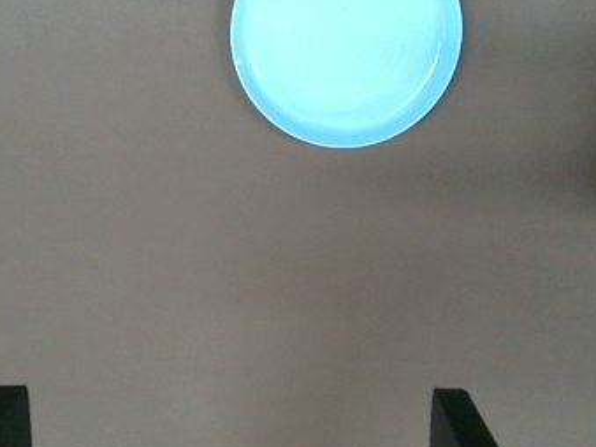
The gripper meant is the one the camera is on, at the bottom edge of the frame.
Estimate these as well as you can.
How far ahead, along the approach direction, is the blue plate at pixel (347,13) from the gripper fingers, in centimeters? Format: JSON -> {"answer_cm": 40.4}
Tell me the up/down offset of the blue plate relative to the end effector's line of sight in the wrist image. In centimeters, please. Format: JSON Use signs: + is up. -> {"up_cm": 15.4}
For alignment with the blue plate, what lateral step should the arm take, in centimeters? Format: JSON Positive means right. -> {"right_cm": 7.0}
